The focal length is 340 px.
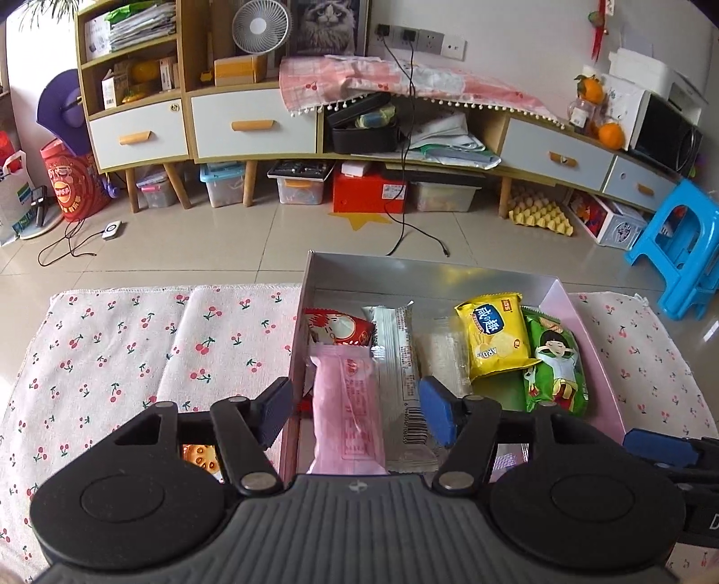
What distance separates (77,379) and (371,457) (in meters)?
0.265

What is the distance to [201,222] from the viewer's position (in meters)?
0.954

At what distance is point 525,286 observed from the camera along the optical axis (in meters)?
0.306

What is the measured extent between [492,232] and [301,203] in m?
0.631

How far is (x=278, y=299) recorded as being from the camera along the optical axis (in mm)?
302

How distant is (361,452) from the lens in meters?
0.158

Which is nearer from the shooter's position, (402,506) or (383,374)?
(402,506)

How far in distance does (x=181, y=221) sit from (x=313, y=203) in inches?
17.24

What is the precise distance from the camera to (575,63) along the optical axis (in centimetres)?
81.0

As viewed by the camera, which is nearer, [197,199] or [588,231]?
[197,199]

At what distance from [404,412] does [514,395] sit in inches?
4.32

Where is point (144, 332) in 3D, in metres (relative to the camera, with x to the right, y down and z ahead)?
(-0.195, 0.025, 0.262)

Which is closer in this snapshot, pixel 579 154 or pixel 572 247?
pixel 579 154

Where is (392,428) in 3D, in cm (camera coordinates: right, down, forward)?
(2.2, 7.6, 19.8)

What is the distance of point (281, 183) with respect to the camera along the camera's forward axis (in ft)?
3.208

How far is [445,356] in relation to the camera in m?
0.243

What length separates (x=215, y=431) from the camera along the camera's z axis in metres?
0.078

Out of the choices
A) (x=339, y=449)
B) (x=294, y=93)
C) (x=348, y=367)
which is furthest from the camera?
(x=294, y=93)

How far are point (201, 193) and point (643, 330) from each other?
48.80 inches

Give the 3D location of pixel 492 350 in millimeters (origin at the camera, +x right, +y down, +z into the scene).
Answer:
(108, 35, 248)

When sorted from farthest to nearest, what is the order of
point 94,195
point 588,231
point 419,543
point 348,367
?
1. point 588,231
2. point 94,195
3. point 348,367
4. point 419,543

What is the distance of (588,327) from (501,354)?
168 millimetres

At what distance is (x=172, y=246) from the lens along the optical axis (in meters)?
0.870
